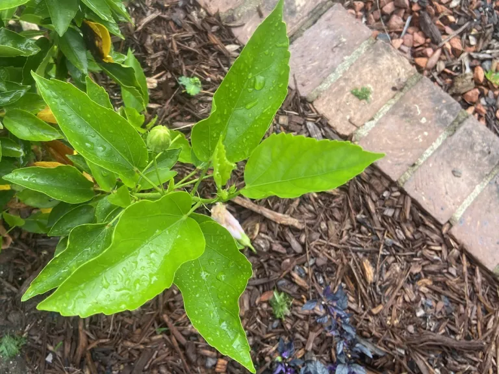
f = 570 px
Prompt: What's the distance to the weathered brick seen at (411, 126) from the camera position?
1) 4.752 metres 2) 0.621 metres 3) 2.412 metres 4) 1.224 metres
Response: 4

